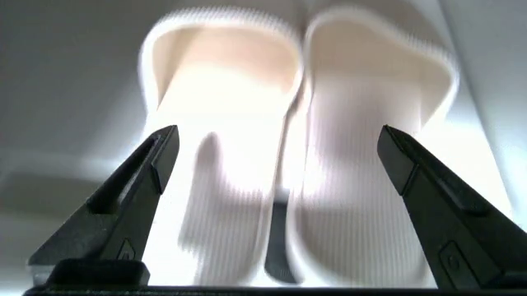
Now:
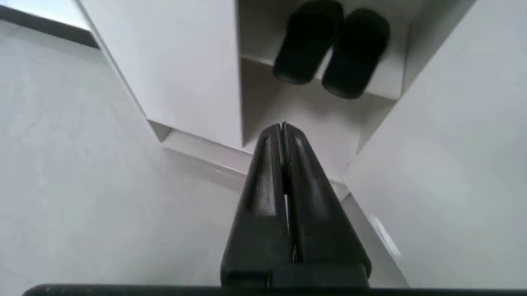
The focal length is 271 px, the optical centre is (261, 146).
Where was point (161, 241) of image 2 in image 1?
out of view
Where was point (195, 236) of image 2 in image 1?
out of view
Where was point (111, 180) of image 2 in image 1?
out of view
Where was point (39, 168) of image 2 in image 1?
out of view
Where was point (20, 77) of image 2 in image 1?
out of view
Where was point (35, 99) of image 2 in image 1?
out of view
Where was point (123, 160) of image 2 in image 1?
out of view
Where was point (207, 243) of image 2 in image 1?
out of view
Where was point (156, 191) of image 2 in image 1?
out of view
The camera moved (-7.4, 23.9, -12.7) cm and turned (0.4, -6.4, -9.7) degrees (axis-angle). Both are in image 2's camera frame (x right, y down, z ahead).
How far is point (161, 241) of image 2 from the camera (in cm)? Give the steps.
Same point in image 1: out of view, so can't triangulate
Depth ≈ 66.9 cm
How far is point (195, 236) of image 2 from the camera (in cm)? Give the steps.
Same point in image 1: out of view, so can't triangulate
Depth ≈ 67.7 cm
